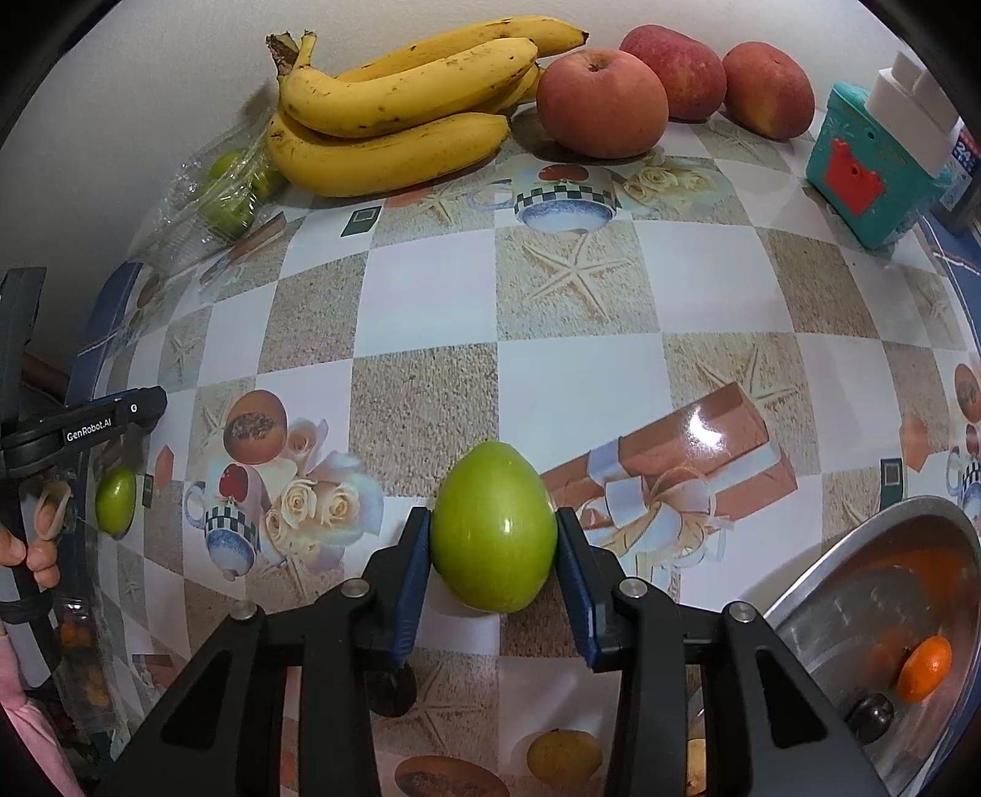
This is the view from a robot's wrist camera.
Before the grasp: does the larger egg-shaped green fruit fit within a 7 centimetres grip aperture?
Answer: yes
